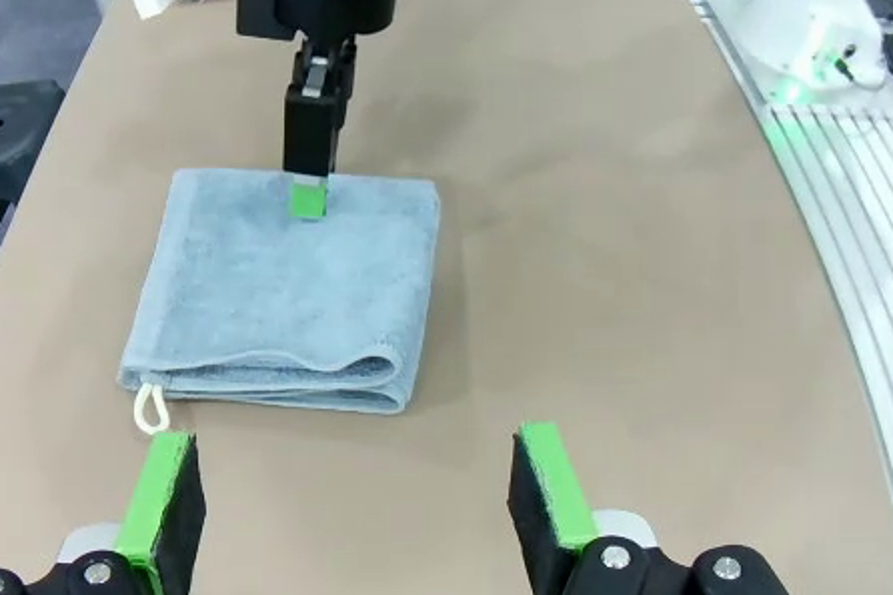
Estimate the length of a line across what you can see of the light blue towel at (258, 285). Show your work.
True size ≈ 17.8 cm
Edge pixels: (146, 277), (428, 299)
Size in pixels = sqrt((428 - 146)^2 + (299 - 277)^2) = 283 px
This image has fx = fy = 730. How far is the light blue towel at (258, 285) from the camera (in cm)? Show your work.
Distance = focal length * true size / size in pixels = 730 * 17.8 / 283 = 45.9 cm
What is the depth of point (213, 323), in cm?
44.1
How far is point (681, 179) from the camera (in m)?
0.494
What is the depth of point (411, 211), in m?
0.468
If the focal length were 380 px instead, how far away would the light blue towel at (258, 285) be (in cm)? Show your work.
Distance = focal length * true size / size in pixels = 380 * 17.8 / 283 = 23.9 cm
